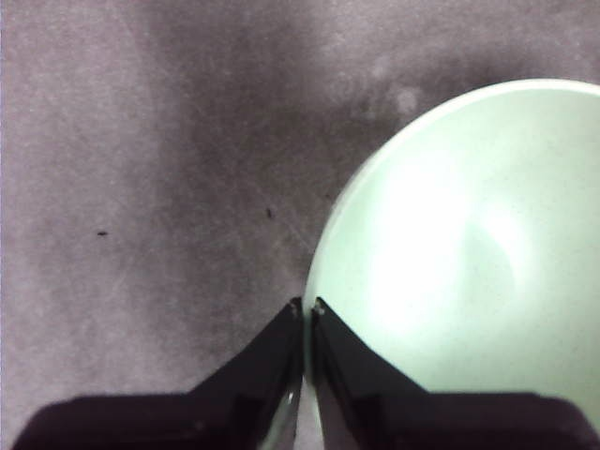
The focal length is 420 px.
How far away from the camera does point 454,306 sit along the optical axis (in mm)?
185

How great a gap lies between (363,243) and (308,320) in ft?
0.146

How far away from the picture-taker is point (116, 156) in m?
0.194

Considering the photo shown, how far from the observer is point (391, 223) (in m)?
0.163

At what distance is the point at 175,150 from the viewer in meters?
0.196

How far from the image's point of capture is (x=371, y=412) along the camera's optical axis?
0.061m

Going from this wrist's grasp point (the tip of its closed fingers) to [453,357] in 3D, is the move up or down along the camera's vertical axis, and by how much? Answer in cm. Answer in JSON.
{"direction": "down", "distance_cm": 2.8}

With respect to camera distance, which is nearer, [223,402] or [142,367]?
[223,402]

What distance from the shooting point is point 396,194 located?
154 millimetres

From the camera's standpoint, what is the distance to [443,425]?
53 millimetres

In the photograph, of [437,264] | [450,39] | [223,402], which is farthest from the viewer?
[450,39]

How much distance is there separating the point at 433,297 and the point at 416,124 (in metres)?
0.087

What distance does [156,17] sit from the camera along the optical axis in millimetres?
198

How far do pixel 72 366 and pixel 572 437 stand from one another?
19.5 centimetres

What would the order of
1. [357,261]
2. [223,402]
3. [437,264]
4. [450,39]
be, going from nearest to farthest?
[223,402], [357,261], [437,264], [450,39]

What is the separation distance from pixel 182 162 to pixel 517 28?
17.6 centimetres

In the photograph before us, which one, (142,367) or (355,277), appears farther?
(142,367)

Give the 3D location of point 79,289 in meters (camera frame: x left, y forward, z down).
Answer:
(0.101, 0.190, 0.028)

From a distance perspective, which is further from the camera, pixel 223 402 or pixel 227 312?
pixel 227 312

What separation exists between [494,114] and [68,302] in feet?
0.614

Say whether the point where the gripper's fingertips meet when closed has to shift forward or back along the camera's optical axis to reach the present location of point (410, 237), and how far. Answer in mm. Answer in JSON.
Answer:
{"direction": "forward", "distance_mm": 43}

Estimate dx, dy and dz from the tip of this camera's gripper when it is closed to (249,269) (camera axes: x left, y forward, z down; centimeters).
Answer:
(2.6, 6.4, -0.7)

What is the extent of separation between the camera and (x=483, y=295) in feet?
0.609

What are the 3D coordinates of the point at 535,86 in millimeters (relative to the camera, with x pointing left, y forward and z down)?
(-68, 127, -41)

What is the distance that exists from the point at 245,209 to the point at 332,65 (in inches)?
3.17

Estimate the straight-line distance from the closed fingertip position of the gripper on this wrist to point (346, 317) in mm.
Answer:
24

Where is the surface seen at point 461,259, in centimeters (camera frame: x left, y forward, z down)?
(-6.7, 18.5, 1.5)
